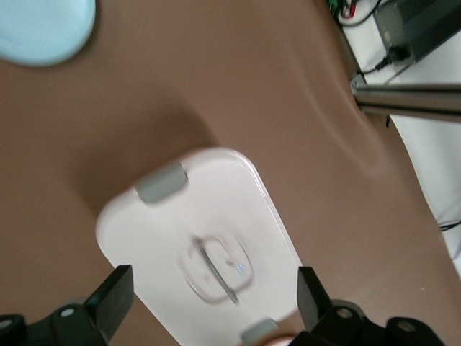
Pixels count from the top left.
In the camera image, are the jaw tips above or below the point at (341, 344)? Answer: above
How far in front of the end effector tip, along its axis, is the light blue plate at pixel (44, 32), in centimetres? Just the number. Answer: 26.1
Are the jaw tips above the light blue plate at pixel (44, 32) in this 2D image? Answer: no
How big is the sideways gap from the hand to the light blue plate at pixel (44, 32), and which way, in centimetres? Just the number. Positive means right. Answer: -26.5
